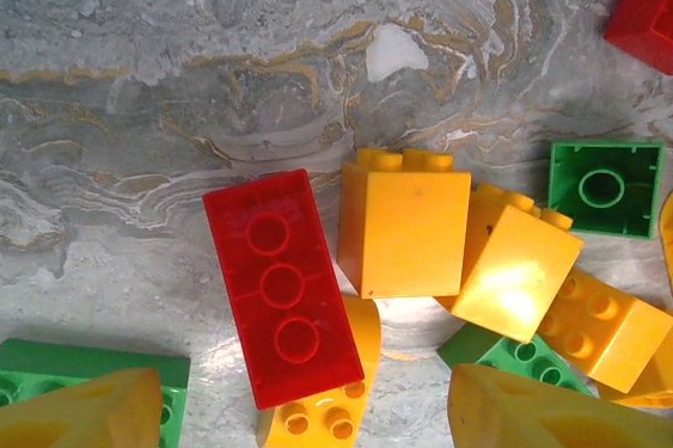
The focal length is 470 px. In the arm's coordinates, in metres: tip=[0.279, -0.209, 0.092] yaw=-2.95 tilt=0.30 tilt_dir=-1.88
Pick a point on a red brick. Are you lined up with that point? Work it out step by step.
Red brick: at (282, 288)
Spot straight below the gripper: (280, 311)
Error right in the image ≈ 0.001 m
Error up in the image ≈ 0.006 m
Image right, in the arm's axes = (cos(yaw), sin(yaw)) = (cos(-2.95), sin(-2.95)) = (-0.982, -0.190)
Image up, in the arm's axes = (-sin(yaw), cos(yaw)) = (0.190, -0.982)
Move = error right * image right + error up * image up = 0.001 * (-0.982, -0.190) + 0.006 * (0.190, -0.982) = (0.000, -0.006) m
Target = tip + move = (0.279, -0.209) + (0.000, -0.006) = (0.279, -0.215) m
Distance to move = sqrt(0.000^2 + (-0.006)^2) = 0.006 m
Lined up (within 0.02 m)? 0.006 < 0.02, so yes
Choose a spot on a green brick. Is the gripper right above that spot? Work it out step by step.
Green brick: at (87, 362)
Spot straight below the gripper: (280, 311)
Error right in the image ≈ -0.063 m
Error up in the image ≈ -0.025 m
Image right, in the arm's axes = (cos(yaw), sin(yaw)) = (cos(-2.95), sin(-2.95)) = (-0.982, -0.190)
Image up, in the arm's axes = (-sin(yaw), cos(yaw)) = (0.190, -0.982)
Move = error right * image right + error up * image up = -0.063 * (-0.982, -0.190) + (-0.025) * (0.190, -0.982) = (0.057, 0.037) m
Target = tip + move = (0.279, -0.209) + (0.057, 0.037) = (0.336, -0.172) m
Distance to move = sqrt(0.057^2 + 0.037^2) = 0.068 m
Lined up (within 0.02 m)? 0.068 >= 0.02, so no
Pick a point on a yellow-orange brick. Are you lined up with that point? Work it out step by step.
Yellow-orange brick: at (322, 413)
Spot straight below the gripper: (280, 311)
Error right in the image ≈ 0.016 m
Error up in the image ≈ -0.045 m
Image right, in the arm's axes = (cos(yaw), sin(yaw)) = (cos(-2.95), sin(-2.95)) = (-0.982, -0.190)
Image up, in the arm's axes = (-sin(yaw), cos(yaw)) = (0.190, -0.982)
Move = error right * image right + error up * image up = 0.016 * (-0.982, -0.190) + (-0.045) * (0.190, -0.982) = (-0.024, 0.041) m
Target = tip + move = (0.279, -0.209) + (-0.024, 0.041) = (0.255, -0.168) m
Distance to move = sqrt((-0.024)^2 + 0.041^2) = 0.048 m
Lined up (within 0.02 m)? 0.048 >= 0.02, so no
